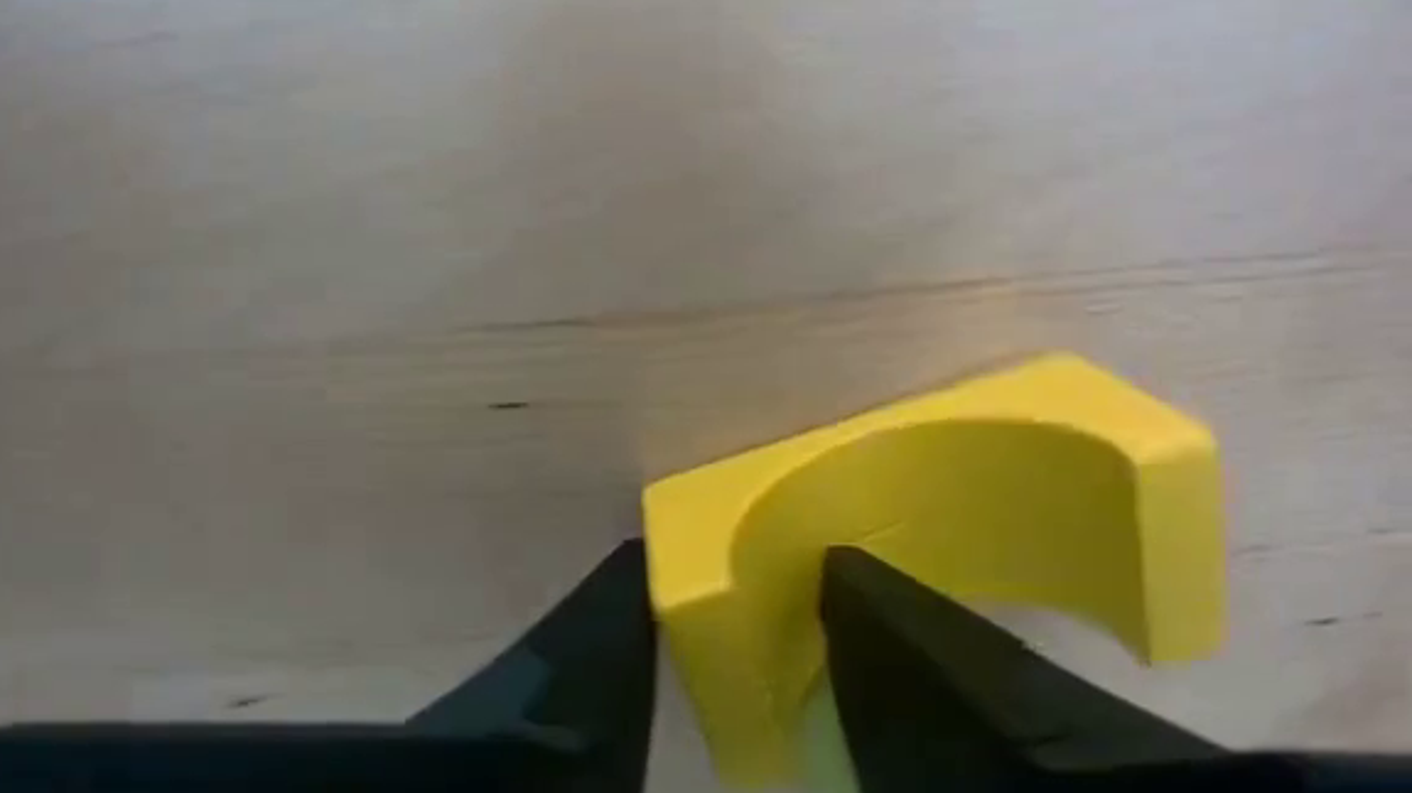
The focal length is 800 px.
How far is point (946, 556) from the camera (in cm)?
10.4
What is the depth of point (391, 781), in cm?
3.5
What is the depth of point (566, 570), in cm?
11.7
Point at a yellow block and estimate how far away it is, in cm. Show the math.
Position in the image: (1025, 484)
Edge pixels: (669, 644), (1216, 477)
Span in pixels = sqrt((1216 - 669)^2 + (644 - 477)^2) = 572 px
Real span ≈ 6.3 cm
Depth = focal length * real span / span in pixels = 800 * 6.3 / 572 = 8.8 cm
